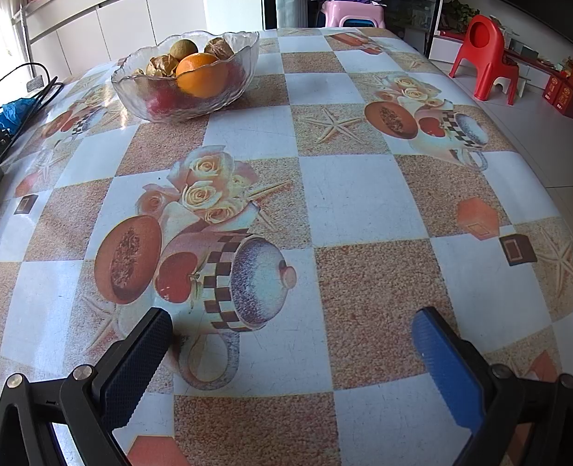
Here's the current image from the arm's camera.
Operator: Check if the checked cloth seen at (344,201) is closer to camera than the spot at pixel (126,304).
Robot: No
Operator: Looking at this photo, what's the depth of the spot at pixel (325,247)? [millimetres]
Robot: 133
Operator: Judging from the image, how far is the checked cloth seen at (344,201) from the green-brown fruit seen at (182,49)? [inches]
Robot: 7.2
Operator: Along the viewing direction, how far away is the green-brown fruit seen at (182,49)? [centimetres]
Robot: 19.0
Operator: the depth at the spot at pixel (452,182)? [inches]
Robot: 6.2
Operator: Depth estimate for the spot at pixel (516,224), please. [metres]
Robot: 0.135
